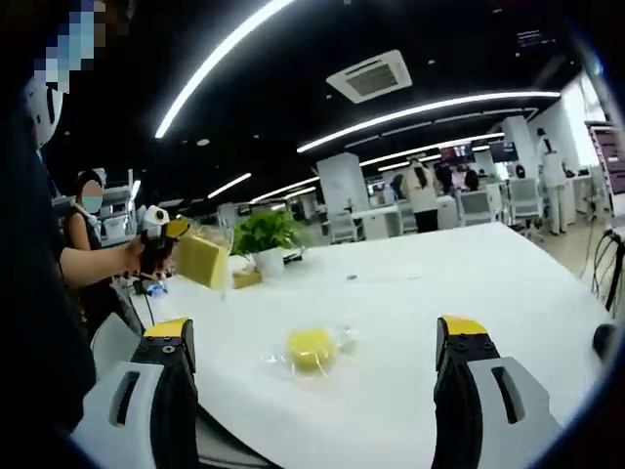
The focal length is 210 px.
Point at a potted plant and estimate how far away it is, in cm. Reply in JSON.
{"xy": [268, 234], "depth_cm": 92.5}
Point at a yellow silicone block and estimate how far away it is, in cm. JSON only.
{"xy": [200, 259], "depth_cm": 28.0}
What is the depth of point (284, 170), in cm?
555.4
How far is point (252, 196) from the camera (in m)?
5.445
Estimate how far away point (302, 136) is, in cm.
398.0
